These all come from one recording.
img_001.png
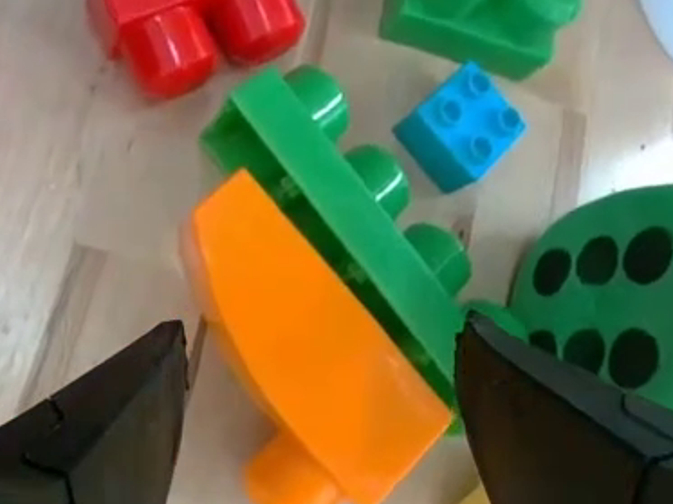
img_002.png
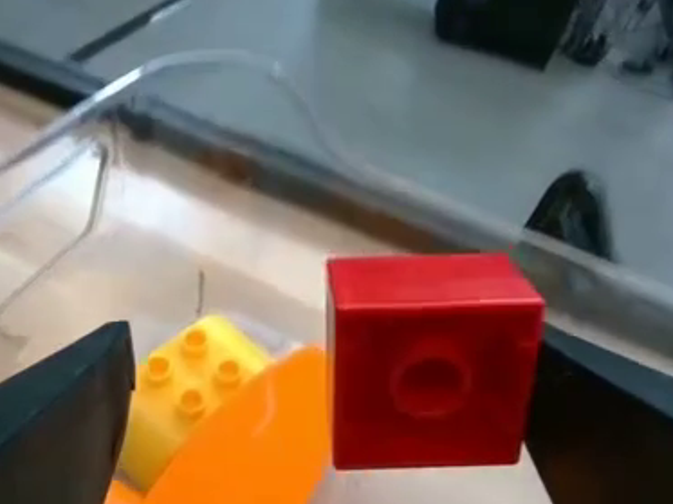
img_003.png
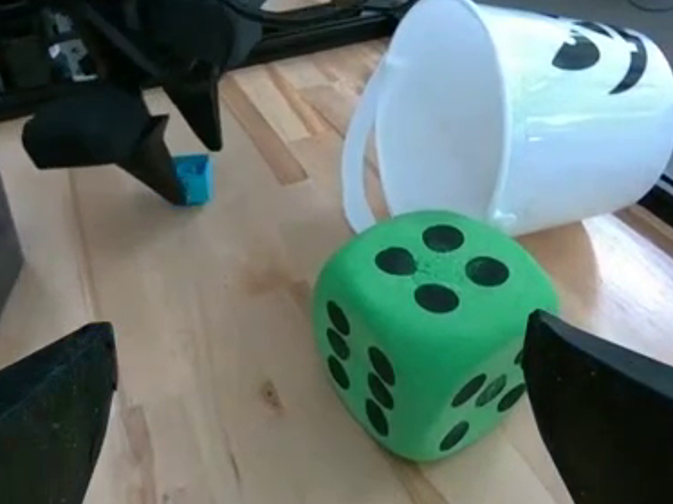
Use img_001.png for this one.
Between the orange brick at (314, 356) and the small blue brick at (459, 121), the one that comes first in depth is the orange brick.
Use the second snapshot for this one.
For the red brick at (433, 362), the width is 30 millimetres.
